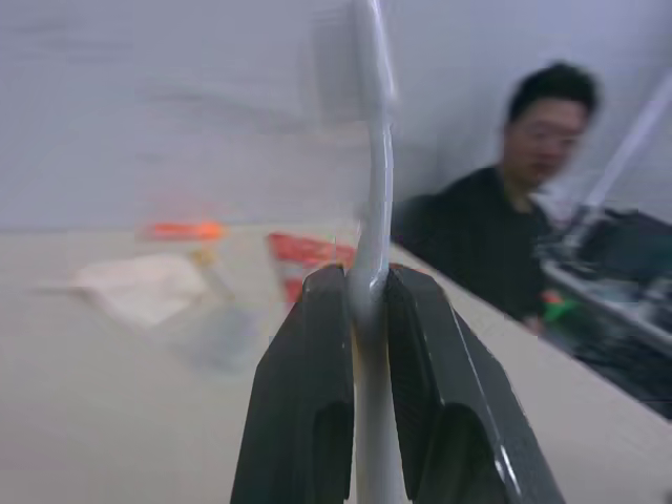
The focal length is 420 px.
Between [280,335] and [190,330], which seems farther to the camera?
[190,330]

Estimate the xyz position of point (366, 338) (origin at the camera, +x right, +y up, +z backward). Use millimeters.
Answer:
(7, -18, -89)

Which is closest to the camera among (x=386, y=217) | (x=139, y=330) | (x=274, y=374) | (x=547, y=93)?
(x=274, y=374)

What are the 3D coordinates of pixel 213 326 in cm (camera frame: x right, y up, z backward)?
(-13.0, -7.7, -44.1)

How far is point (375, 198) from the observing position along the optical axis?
4.00 inches

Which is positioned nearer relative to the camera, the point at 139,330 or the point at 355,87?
the point at 355,87

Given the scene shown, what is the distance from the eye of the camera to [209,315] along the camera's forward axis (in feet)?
1.483

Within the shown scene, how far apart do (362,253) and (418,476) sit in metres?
0.048

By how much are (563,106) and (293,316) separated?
93.7 centimetres

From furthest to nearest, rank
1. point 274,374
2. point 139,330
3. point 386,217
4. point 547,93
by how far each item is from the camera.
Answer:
point 547,93 → point 139,330 → point 386,217 → point 274,374

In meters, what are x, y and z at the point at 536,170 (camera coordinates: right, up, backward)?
(0.430, 0.179, -0.883)

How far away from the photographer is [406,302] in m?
0.075

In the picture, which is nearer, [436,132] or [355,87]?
[355,87]

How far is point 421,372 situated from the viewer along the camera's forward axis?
0.063 m

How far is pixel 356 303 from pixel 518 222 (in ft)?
3.155

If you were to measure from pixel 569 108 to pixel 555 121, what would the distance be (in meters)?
0.036

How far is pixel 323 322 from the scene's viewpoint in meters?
0.070

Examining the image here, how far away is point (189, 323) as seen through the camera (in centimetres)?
42.9

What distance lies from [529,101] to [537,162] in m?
0.127

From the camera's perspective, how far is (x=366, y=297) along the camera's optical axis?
9.1 centimetres

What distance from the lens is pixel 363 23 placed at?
4.70 inches

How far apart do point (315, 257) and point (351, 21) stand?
0.568 meters

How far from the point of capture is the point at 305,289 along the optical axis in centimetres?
7.9
